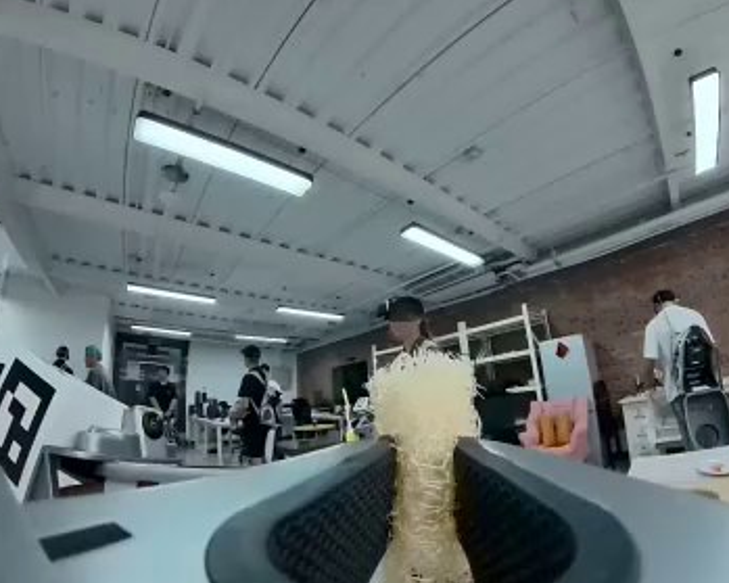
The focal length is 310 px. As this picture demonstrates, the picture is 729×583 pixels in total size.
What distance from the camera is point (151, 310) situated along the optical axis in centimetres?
501.5

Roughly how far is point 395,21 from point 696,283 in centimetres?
389.6

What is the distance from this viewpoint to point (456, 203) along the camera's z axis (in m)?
2.97

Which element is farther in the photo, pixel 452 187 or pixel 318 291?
pixel 318 291

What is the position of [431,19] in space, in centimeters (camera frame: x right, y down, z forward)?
(30.2, -149.2, 137.9)

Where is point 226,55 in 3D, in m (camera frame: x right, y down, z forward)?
(-0.881, -1.389, 1.612)

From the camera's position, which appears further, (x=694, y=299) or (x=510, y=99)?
(x=694, y=299)

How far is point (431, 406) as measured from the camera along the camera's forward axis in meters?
0.10

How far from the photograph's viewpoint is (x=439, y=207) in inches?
116.45

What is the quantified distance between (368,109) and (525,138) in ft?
4.14

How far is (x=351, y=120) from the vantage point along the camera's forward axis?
2120 mm

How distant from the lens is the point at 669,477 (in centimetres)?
49.9

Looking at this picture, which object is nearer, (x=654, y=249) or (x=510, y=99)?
(x=510, y=99)

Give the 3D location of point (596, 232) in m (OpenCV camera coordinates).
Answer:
(2.973, -0.772, 3.356)

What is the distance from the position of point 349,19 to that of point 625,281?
391.8 centimetres

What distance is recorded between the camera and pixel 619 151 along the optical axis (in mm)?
2099

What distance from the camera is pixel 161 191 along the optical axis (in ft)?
7.97

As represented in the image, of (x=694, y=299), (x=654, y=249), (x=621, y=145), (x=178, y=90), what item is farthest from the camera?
(x=654, y=249)

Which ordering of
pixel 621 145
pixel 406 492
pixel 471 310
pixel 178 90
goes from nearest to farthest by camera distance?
pixel 406 492
pixel 178 90
pixel 621 145
pixel 471 310

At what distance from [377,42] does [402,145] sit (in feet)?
2.88

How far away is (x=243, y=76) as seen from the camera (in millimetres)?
1763

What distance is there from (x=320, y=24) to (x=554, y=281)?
3974 mm

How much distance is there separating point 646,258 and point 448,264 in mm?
2651
